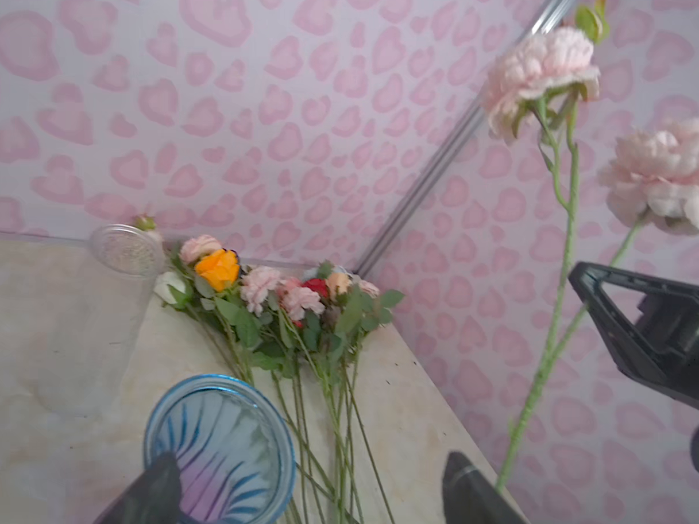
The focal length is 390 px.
- If the pale pink flower at [676, 173] and the vase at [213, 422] traded places, would the pale pink flower at [676, 173] end up to the right or left of the vase?
[a] left [b] right
- [a] left
- If this image were split down the middle into two tiles, which tile would hold the vase, right or left?
[a] left [b] right
- [a] left
- After turning the picture upside down, would the pale pink flower at [676, 173] end up nearer the bottom edge than the vase?
[a] no [b] yes
- [b] yes
